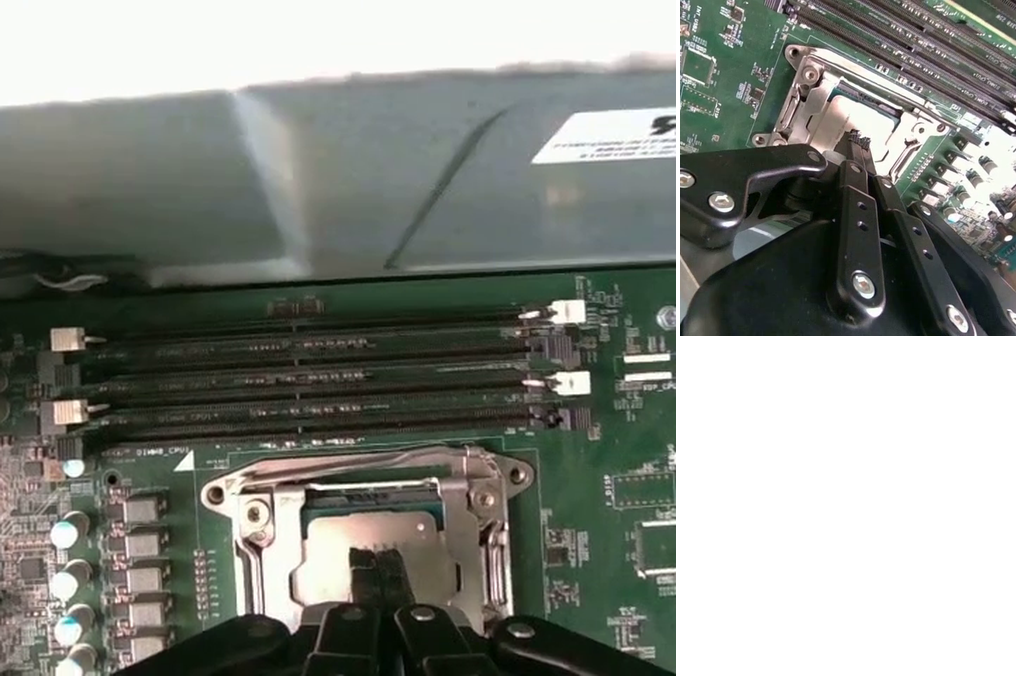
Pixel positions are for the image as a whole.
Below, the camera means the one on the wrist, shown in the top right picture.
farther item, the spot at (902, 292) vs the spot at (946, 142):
the spot at (946, 142)
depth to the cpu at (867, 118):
15.4 cm
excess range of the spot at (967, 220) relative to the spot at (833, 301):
14.4 cm
